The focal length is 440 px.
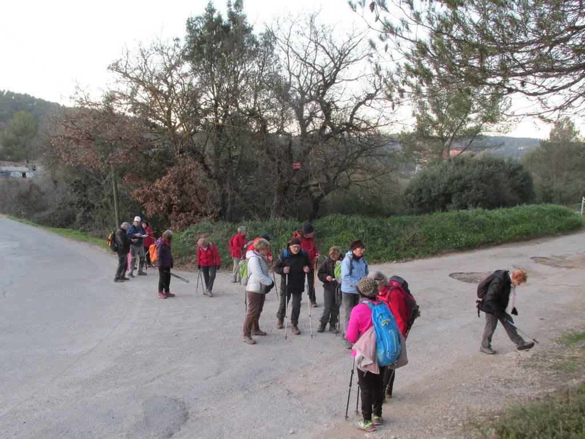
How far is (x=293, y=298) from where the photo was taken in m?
7.43

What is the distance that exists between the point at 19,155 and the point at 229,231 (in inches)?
2182

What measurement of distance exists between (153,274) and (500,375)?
1045cm

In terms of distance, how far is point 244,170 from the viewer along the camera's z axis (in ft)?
61.9

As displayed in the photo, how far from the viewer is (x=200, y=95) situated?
17.3 m

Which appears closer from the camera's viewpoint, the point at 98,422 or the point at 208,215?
the point at 98,422

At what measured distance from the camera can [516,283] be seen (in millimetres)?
6254

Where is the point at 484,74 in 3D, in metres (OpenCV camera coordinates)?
(3.45, -2.61, 7.86)

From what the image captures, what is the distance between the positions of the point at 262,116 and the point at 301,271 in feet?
34.5

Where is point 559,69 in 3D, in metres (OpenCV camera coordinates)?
(4.62, -2.59, 7.57)

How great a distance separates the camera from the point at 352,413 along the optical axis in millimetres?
4812

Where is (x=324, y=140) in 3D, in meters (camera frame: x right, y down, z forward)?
(1.21, -2.95, 16.44)

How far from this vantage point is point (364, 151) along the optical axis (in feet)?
55.6

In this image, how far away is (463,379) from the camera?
18.4ft

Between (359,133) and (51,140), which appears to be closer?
(359,133)

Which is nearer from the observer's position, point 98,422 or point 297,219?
point 98,422

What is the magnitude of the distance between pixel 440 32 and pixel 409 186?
1485cm

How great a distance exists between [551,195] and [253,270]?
103 ft

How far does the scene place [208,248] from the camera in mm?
10695

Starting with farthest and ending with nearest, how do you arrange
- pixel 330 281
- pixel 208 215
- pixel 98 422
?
pixel 208 215 > pixel 330 281 > pixel 98 422

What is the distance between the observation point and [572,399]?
4.11 metres

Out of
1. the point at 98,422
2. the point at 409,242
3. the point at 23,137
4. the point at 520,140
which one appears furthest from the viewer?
the point at 23,137

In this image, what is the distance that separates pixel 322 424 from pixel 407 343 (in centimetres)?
280
